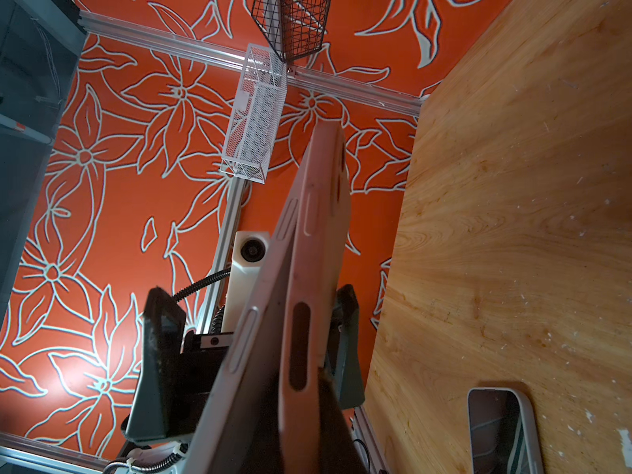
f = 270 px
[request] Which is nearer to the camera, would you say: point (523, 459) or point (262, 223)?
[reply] The closer one is point (523, 459).
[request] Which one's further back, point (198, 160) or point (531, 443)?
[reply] Farther: point (198, 160)
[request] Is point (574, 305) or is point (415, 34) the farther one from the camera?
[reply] Looks like point (415, 34).
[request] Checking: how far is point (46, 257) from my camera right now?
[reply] 64.9 centimetres or so.
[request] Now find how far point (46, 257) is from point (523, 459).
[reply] About 97.0 centimetres.
